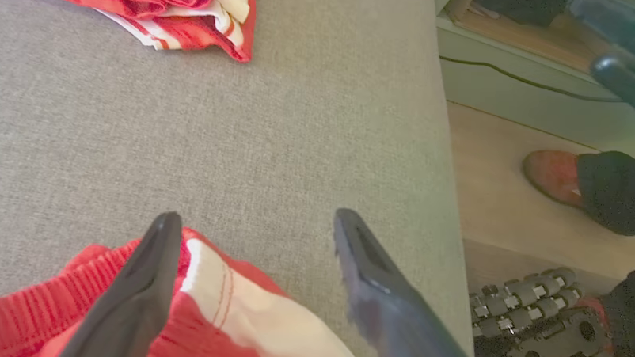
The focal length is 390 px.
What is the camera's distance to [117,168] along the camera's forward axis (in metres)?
0.19

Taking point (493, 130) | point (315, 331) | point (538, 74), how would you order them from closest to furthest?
point (315, 331), point (538, 74), point (493, 130)

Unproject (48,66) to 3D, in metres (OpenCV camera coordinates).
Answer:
(-0.150, -0.063, 0.197)

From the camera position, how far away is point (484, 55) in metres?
0.74

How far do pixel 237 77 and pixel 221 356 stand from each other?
18.0 cm

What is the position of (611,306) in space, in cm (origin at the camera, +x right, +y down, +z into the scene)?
(49.6, 21.9, 71.4)

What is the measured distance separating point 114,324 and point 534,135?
3.265 ft

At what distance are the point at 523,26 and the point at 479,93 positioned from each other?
0.14 metres

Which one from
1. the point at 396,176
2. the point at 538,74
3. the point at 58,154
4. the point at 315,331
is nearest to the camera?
the point at 315,331

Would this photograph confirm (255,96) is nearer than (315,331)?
No

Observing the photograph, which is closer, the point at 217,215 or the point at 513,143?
the point at 217,215

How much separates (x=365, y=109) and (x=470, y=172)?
0.60 meters

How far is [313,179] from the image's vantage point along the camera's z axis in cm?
23.5

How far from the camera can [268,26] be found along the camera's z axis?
0.901 ft

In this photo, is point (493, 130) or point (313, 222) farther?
point (493, 130)

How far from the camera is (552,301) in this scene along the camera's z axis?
490 mm

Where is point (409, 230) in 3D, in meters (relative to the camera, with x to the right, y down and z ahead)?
(0.058, 0.034, 0.258)

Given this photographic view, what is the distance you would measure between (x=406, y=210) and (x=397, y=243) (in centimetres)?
2.6

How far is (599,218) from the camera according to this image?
0.84 m

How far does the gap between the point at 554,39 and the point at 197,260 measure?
827 millimetres

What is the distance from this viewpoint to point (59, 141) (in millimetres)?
181

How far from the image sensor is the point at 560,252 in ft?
2.67

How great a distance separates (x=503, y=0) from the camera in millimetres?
684
